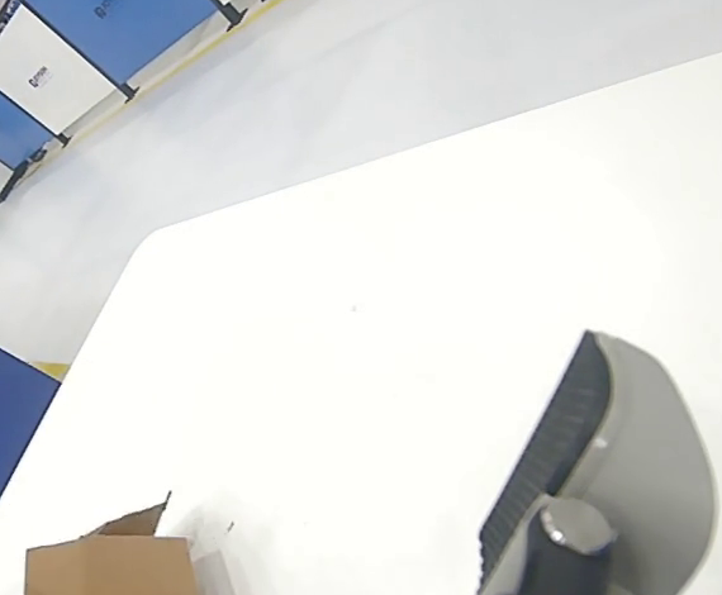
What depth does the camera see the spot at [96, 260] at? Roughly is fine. The depth is 3.18 m.
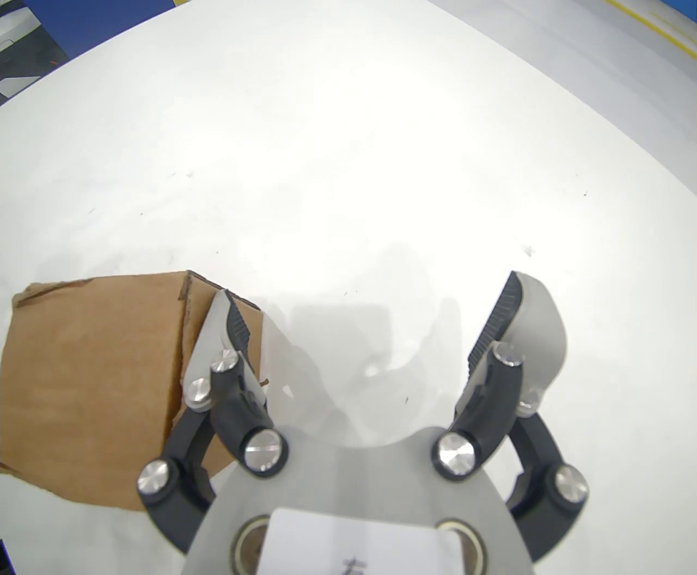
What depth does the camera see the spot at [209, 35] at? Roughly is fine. The depth is 0.29 m.
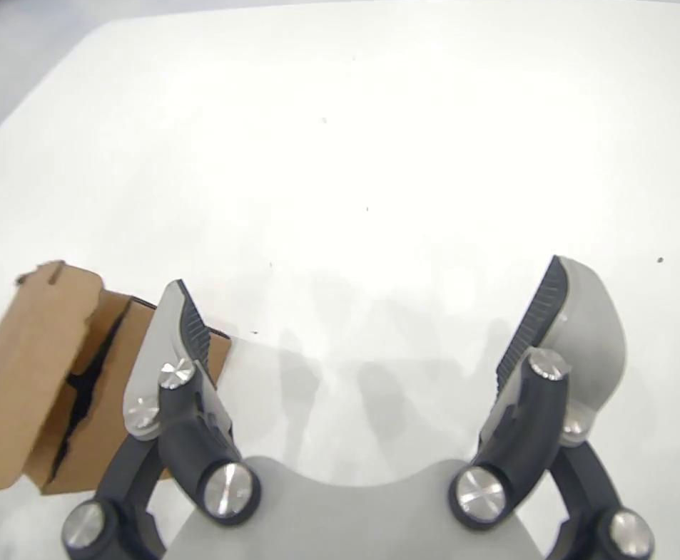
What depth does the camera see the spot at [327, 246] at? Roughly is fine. The depth is 0.24 m.
